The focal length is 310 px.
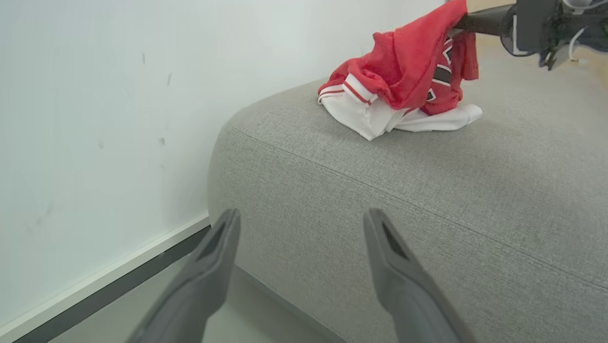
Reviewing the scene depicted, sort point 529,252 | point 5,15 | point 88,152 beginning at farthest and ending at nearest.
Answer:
point 88,152, point 5,15, point 529,252

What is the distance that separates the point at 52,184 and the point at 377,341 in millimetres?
467

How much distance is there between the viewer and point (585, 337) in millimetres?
232

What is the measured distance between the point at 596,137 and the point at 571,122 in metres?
0.042

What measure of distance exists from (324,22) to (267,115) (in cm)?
43.9

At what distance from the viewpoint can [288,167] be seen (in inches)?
14.74

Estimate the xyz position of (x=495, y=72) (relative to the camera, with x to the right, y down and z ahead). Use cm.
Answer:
(39.6, -20.3, 65.8)

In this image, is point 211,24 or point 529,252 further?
point 211,24

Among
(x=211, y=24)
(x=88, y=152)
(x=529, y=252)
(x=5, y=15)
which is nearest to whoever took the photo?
(x=529, y=252)

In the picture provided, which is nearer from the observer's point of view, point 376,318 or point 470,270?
point 470,270

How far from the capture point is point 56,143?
394mm

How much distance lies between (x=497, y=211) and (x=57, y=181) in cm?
52.8

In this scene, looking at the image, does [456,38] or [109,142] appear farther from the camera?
[109,142]

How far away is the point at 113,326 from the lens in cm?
47.5

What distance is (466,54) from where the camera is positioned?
1.081 ft

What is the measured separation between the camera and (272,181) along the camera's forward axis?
38.3 centimetres

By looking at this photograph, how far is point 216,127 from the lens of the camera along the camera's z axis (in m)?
0.603

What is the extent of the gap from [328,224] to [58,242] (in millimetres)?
395

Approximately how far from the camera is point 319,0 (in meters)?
0.727

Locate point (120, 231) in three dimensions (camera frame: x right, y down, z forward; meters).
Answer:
(-0.306, 0.098, 0.500)

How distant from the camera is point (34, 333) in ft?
1.373

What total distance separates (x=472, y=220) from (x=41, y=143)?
0.503 m

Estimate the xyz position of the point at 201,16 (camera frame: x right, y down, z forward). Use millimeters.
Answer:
(-161, -243, 510)
